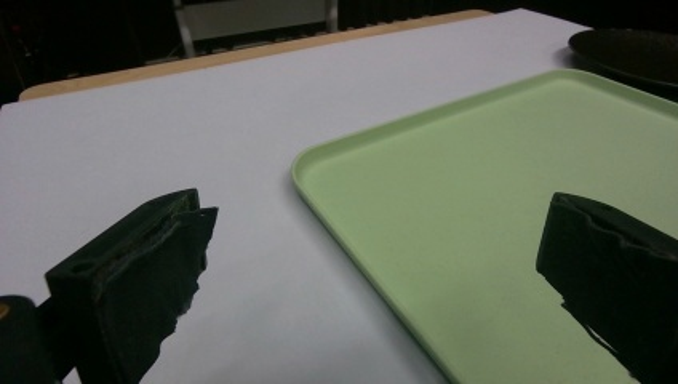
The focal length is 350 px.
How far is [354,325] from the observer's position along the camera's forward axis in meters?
0.181

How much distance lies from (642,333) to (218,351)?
16.5 cm

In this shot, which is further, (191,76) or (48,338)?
(191,76)

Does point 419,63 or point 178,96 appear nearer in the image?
point 178,96

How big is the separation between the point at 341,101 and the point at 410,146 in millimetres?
106

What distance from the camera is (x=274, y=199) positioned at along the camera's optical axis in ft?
0.832

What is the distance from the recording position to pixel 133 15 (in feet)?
4.781

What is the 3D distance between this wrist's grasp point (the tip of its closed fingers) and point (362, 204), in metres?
0.134

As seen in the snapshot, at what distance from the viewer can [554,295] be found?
0.634 ft

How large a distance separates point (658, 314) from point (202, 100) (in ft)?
1.272

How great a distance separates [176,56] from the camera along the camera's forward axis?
1.625m

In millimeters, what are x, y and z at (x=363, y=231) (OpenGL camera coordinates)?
(16, -25, -228)

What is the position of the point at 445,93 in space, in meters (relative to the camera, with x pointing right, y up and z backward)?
(0.118, 0.110, -0.385)

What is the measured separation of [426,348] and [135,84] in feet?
1.355

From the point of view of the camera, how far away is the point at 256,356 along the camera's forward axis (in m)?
0.169

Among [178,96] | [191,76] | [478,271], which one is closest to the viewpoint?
[478,271]

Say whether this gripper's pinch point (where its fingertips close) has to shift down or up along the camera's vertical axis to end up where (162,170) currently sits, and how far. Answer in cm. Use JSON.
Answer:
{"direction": "up", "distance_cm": 2.5}

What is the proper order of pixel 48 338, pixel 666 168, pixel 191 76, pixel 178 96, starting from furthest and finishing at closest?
pixel 191 76 → pixel 178 96 → pixel 666 168 → pixel 48 338

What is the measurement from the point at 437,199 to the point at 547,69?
1.032ft

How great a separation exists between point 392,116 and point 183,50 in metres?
1.616

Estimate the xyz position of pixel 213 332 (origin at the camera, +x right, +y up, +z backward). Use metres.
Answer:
(-0.065, -0.072, -0.178)

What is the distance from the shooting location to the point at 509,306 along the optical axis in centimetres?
18.8

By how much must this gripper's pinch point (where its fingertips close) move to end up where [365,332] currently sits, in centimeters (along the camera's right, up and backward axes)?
(0.4, -6.5, -6.5)

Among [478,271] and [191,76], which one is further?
[191,76]

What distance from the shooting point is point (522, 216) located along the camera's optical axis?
0.239 metres

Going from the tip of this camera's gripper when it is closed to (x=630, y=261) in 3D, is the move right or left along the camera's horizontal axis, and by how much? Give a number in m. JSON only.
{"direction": "right", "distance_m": 0.049}

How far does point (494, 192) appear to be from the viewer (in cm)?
25.7
